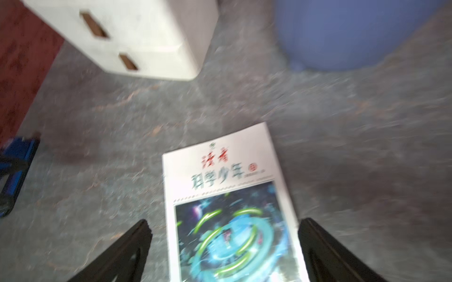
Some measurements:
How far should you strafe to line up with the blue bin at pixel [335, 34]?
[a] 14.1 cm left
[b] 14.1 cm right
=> b
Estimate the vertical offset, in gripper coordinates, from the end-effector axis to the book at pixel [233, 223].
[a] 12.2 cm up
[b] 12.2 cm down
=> b
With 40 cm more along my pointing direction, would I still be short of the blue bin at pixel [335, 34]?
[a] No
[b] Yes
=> a
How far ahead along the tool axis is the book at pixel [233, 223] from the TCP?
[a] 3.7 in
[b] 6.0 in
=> a
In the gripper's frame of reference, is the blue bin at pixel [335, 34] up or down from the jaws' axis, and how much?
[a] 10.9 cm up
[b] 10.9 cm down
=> a
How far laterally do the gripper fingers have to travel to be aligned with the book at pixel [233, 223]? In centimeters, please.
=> 1.4 cm right
